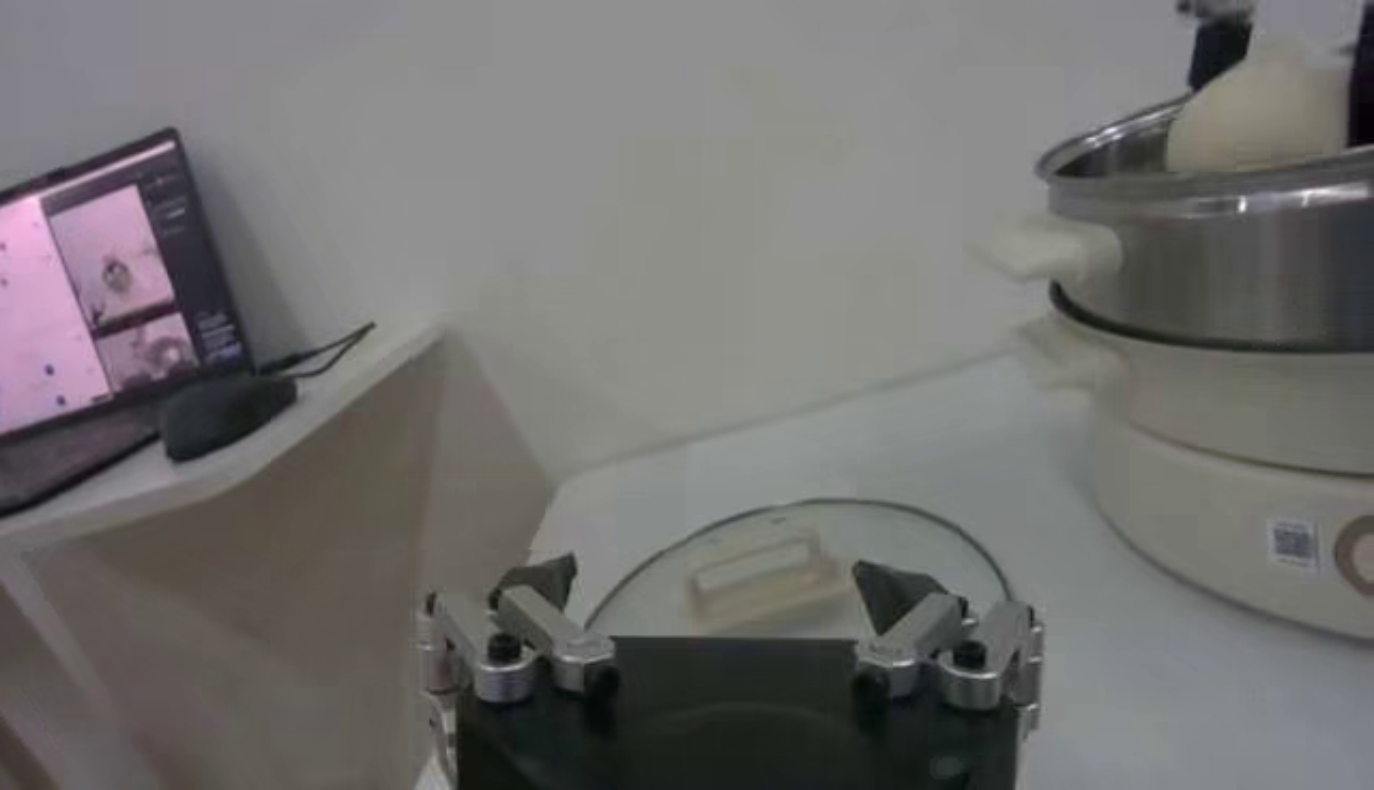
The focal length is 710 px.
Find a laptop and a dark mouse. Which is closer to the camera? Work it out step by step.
Laptop: at (121, 327), depth ≈ 69.9 cm
Dark mouse: at (217, 411), depth ≈ 47.3 cm
Comparison: 47.3 < 69.9
Closer to the camera: dark mouse
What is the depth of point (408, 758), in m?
0.956
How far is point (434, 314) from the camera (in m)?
0.729
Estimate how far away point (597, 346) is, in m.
0.727
